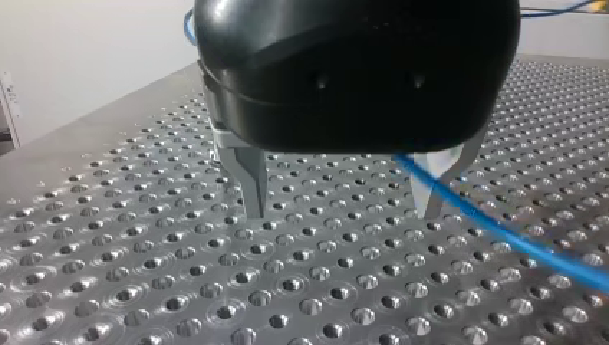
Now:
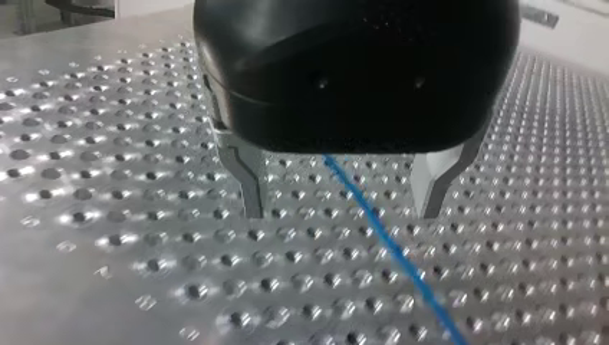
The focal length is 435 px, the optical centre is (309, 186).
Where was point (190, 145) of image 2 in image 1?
[198, 249]
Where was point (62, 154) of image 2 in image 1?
[50, 318]
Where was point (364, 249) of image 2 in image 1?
[452, 300]
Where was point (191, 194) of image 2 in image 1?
[232, 309]
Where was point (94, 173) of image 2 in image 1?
[102, 328]
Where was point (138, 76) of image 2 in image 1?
[99, 189]
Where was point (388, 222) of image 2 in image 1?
[453, 258]
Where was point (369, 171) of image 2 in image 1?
[398, 209]
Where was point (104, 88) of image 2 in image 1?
[64, 216]
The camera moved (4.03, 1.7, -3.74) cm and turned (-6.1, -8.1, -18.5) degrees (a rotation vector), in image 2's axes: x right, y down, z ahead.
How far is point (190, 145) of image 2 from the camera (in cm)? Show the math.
Same point in image 1: (198, 249)
Lens distortion: small
Without the rotation = (198, 249) rotated by (6.1, 8.1, 18.5) degrees = (255, 174)
Disparity in x = 255 - 190 = 65 px
Pixels from centre = 255 - 309 = -54 px
Depth = (focal length · move right - pixels from centre · move ahead) / disparity = (435 · 4.03 - (-54) · (-3.74)) / 65 = (1753.05 - 201.96) / 65 = 1551.09 / 65 = 23.9 cm
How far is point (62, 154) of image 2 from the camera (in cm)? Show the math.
Same point in image 1: (50, 318)
Lens distortion: small
Without the rotation = (50, 318) rotated by (6.1, 8.1, 18.5) degrees = (112, 191)
Disparity in x = 112 - 62 = 50 px
Pixels from centre = 112 - 309 = -197 px
Depth = (focal length · move right - pixels from centre · move ahead) / disparity = (435 · 4.03 - (-197) · (-3.74)) / 50 = (1753.05 - 736.78) / 50 = 1016.27 / 50 = 20.3 cm
